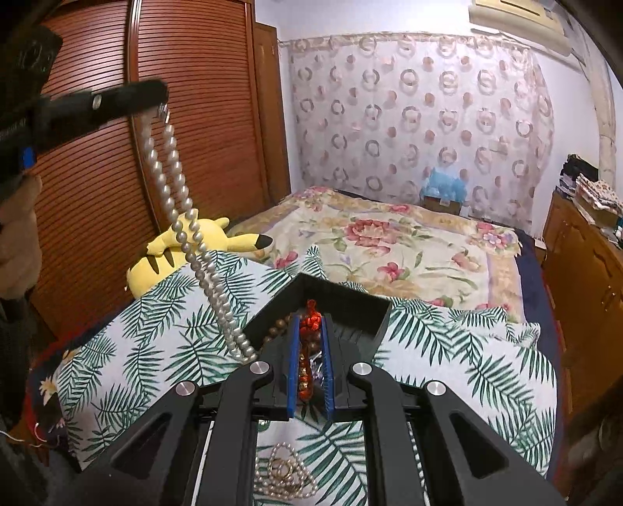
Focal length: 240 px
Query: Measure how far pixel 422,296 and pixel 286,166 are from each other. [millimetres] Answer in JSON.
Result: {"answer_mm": 2019}
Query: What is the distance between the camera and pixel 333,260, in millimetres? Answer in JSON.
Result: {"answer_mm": 918}
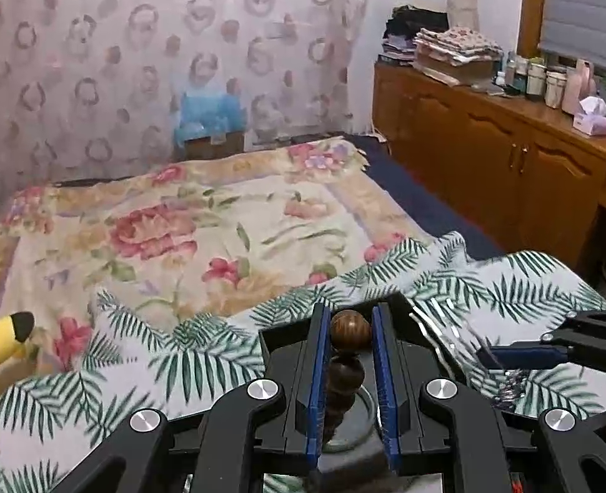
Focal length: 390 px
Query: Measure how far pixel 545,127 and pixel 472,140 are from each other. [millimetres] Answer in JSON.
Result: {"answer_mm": 400}
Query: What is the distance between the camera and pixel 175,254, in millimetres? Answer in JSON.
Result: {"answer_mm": 950}
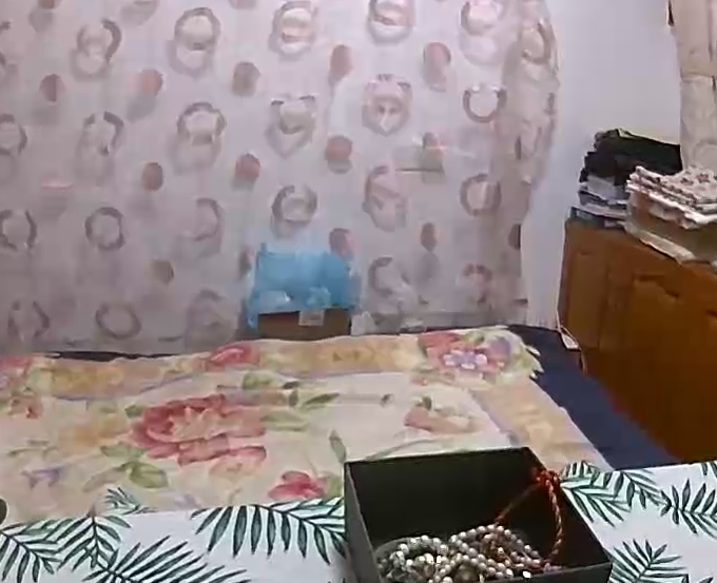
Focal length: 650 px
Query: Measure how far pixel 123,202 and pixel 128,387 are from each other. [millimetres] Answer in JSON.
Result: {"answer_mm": 901}
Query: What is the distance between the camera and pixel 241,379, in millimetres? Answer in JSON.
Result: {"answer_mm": 1394}
